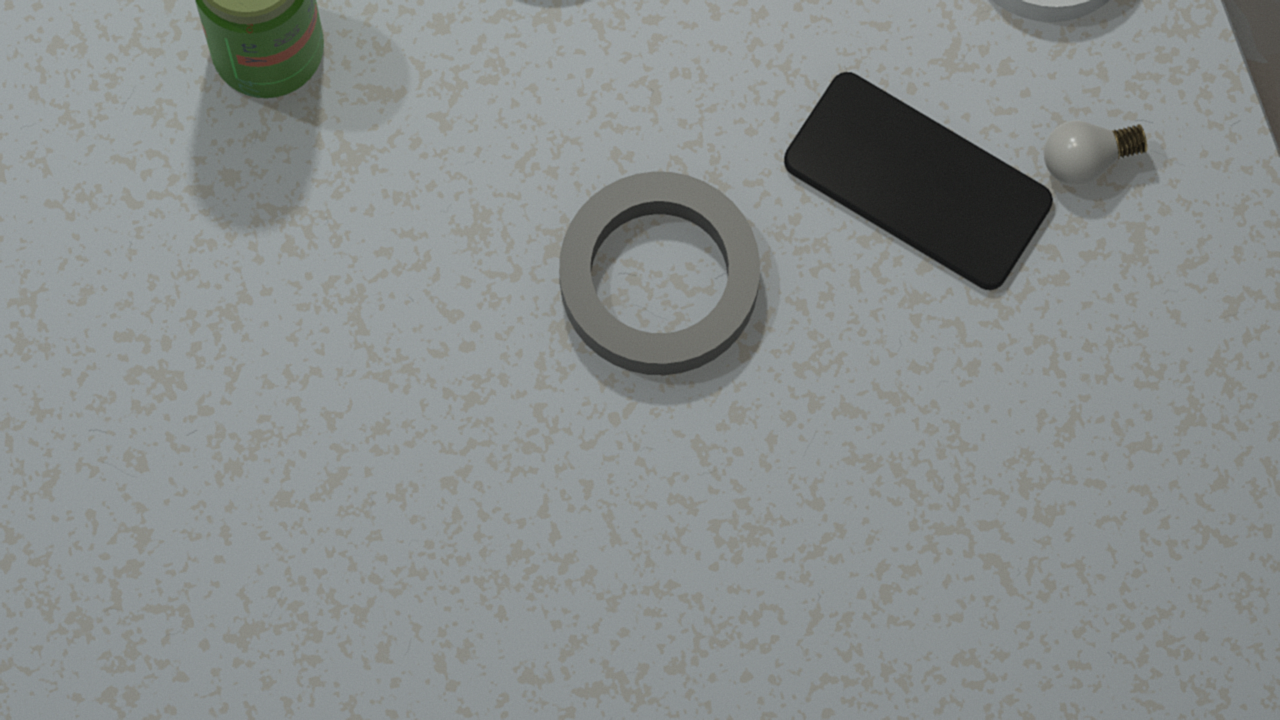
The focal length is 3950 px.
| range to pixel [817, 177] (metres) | 2.20 |
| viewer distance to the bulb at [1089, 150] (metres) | 2.17 |
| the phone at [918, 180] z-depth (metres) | 2.20 |
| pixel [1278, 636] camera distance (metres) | 2.13 |
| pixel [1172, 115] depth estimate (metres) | 2.22 |
